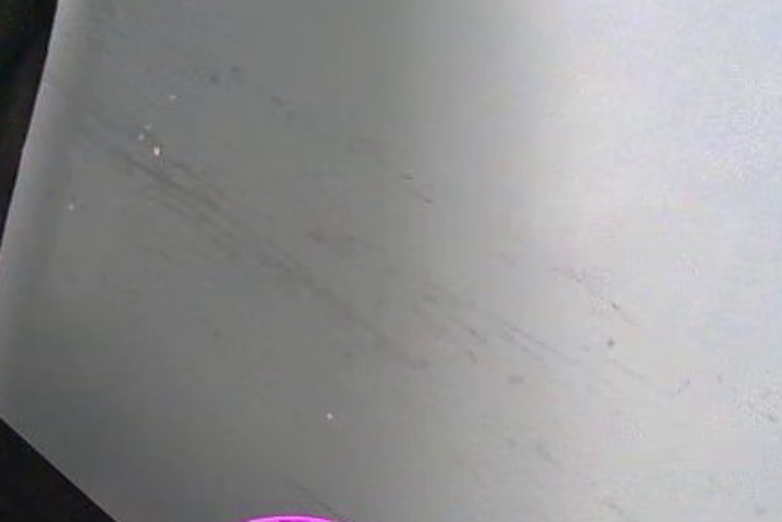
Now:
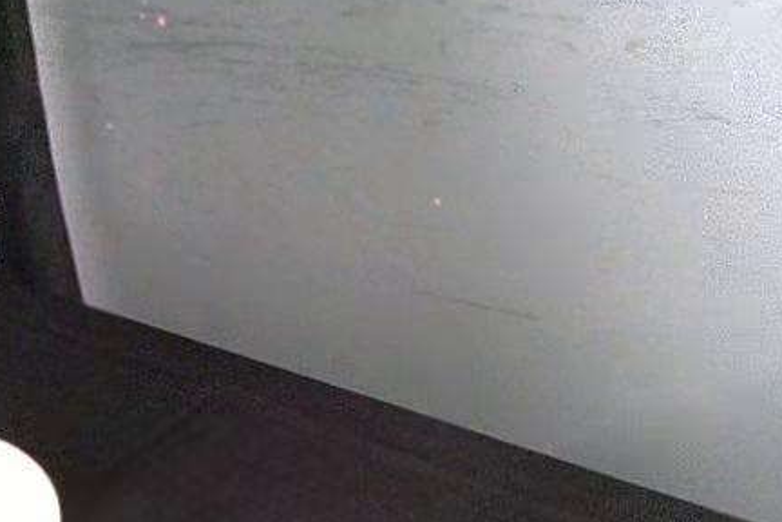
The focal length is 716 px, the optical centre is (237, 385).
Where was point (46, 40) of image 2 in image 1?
[41, 105]
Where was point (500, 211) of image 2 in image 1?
[375, 448]
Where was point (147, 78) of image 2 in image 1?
[123, 189]
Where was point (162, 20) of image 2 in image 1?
[156, 151]
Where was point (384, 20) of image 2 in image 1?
[343, 259]
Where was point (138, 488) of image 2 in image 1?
out of view
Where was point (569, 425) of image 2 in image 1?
out of view
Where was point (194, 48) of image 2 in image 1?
[176, 189]
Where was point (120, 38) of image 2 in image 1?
[112, 143]
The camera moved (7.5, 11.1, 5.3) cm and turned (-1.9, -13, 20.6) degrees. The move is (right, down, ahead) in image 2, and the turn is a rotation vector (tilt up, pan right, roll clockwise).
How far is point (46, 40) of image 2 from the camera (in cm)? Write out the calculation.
In image 1: (41, 105)
Lens distortion: small
Without the rotation = (41, 105) rotated by (1.9, 13, -20.6) degrees = (118, 148)
Shift in y = 148 - 40 = 108 px
Pixels from centre = 148 - 385 = -237 px
Depth = (focal length * move down - pixels from centre * move ahead) / shift = (716 * 11.1 - (-237) * 5.3) / 108 = (7947.6 - (-1256.1)) / 108 = 9203.7 / 108 = 85.2 cm
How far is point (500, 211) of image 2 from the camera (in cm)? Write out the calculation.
In image 1: (375, 448)
Lens distortion: small
Without the rotation = (375, 448) rotated by (1.9, 13, -20.6) degrees = (561, 341)
Shift in y = 341 - 211 = 130 px
Pixels from centre = 341 - 385 = -44 px
Depth = (focal length * move down - pixels from centre * move ahead) / shift = (716 * 11.1 - (-44) * 5.3) / 130 = (7947.6 - (-233.2)) / 130 = 8180.8 / 130 = 62.9 cm
